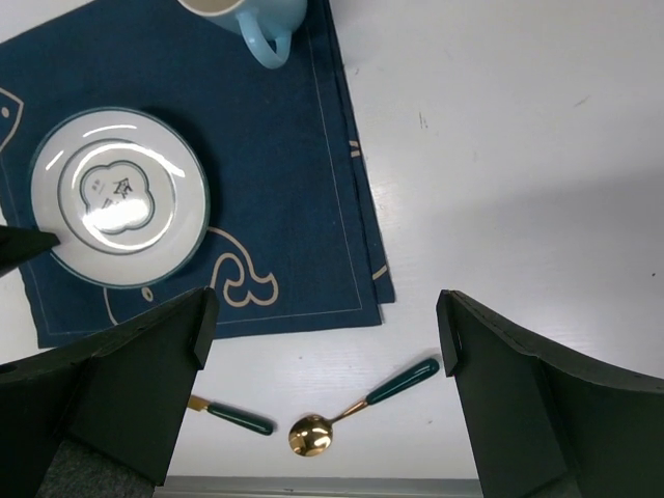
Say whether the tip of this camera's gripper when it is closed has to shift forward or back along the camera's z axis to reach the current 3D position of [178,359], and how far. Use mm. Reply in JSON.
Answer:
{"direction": "back", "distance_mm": 26}

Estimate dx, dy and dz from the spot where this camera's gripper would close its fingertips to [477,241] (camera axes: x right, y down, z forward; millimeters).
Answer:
(124, -23, 202)

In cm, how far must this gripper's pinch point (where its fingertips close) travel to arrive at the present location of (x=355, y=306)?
24.5

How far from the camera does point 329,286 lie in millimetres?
396

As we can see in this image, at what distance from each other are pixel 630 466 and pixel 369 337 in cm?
34.2

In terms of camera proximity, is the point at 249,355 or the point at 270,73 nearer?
the point at 270,73

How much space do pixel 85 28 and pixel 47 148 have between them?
0.446ft

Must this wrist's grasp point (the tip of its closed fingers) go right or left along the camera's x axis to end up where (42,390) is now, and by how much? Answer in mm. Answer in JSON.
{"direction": "left", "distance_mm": 45}

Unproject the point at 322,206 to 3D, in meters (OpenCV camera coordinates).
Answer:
(-0.018, -0.037, 0.385)

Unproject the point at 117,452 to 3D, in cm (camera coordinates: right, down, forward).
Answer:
(-5.0, 4.7, 9.1)

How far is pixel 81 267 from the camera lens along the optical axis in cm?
44.9

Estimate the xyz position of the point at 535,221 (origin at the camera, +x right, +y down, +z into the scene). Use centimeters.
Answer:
(16.1, -2.0, 33.5)

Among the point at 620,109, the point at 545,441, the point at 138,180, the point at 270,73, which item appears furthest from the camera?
the point at 138,180

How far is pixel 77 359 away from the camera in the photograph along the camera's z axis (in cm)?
8.2

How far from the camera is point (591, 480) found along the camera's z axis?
66 millimetres

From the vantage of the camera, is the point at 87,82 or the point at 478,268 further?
the point at 87,82

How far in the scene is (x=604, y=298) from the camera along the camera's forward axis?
32.9 centimetres

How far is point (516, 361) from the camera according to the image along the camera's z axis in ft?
0.289

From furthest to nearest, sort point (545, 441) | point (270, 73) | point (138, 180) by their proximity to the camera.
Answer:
point (138, 180) > point (270, 73) > point (545, 441)

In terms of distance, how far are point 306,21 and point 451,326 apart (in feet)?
1.073

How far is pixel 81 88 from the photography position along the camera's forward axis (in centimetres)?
44.6

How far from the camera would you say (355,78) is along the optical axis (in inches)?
14.18

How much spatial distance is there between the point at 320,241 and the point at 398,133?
12.3cm

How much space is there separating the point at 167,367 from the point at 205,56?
36.6 cm

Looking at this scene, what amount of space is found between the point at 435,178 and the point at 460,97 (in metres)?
0.070

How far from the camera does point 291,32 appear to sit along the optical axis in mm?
354

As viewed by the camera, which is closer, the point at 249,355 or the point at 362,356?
the point at 362,356
